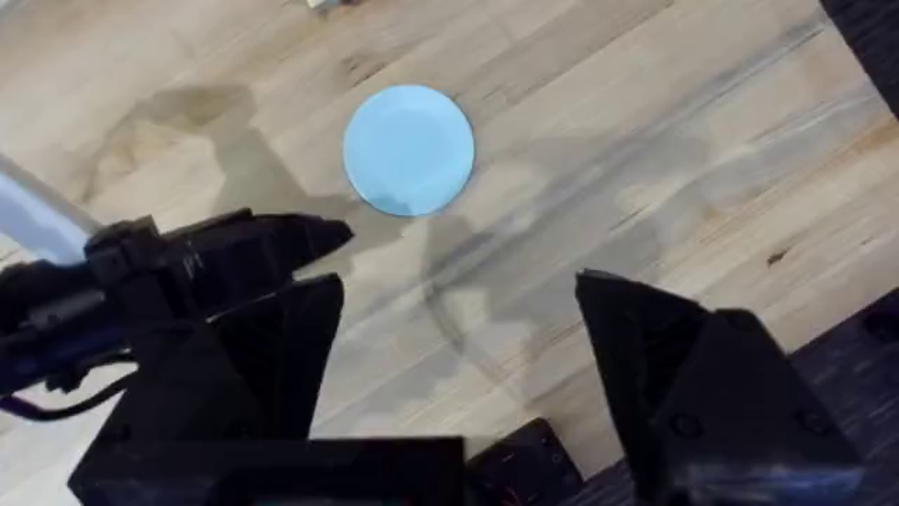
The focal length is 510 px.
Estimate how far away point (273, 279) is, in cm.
26.1
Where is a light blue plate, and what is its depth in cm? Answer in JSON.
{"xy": [408, 138], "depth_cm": 45.2}
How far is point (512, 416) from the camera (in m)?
0.455
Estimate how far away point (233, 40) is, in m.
0.461
